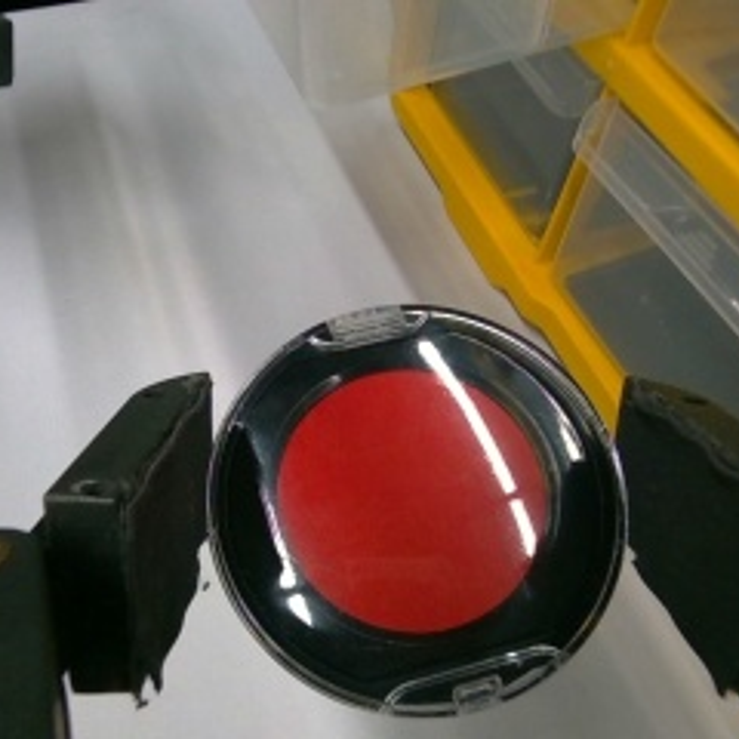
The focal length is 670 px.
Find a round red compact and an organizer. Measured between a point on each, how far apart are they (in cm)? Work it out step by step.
Round red compact: at (417, 488), depth ≈ 8.3 cm
Organizer: at (703, 327), depth ≈ 20.5 cm
Difference in the image plane ≈ 10.5 cm
Depth difference = 20.5 - 8.3 = 12.2 cm
Total distance = sqrt(difference in the image plane^2 + depth difference^2) = sqrt(10.5^2 + 12.2^2) = 16.1 cm
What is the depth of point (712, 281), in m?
0.18
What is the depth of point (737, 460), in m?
0.07
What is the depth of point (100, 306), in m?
0.28
